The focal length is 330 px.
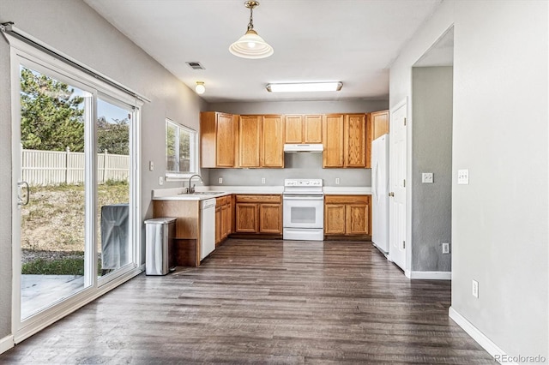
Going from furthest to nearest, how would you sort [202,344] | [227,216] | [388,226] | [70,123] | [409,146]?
[227,216]
[388,226]
[409,146]
[70,123]
[202,344]

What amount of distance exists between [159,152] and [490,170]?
12.5 feet

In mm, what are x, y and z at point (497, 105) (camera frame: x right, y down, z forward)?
(1366, -471, 2041)

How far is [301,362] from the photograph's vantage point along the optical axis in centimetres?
200

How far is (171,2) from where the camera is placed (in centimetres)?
291

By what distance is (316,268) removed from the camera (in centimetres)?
417

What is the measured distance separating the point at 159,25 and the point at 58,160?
166cm

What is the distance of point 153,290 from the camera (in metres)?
3.34

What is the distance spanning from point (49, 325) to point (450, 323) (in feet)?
10.0

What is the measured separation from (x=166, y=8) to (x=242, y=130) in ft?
11.8

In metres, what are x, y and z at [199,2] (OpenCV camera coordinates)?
(-0.66, -1.58, 2.90)

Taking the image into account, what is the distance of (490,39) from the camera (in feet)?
6.95

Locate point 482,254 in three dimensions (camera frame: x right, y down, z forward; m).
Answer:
(1.38, 0.47, 2.21)

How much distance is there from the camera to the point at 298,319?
2631 millimetres

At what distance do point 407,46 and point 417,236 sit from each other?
2.15 m

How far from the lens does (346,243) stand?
232 inches

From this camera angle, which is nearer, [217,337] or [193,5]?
[217,337]

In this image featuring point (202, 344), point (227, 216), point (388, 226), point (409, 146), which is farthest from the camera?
point (227, 216)

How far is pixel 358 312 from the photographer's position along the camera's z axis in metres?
2.77

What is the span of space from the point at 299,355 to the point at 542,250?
4.77 feet

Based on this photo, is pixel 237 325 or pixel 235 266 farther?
pixel 235 266

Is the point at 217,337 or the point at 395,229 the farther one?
the point at 395,229

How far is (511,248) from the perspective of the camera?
1894 mm
